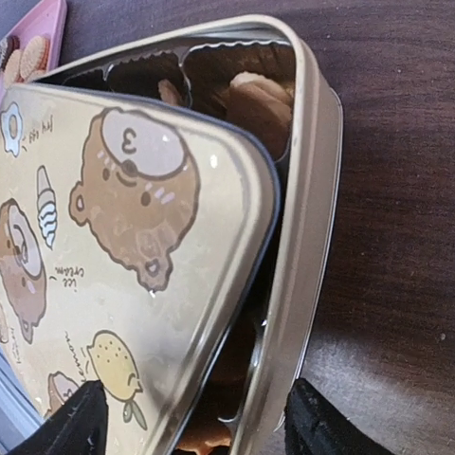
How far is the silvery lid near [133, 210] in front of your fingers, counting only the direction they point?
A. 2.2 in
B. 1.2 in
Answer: B
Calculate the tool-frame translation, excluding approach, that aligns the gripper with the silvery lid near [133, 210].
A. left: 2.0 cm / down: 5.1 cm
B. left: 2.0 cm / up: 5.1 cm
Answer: B
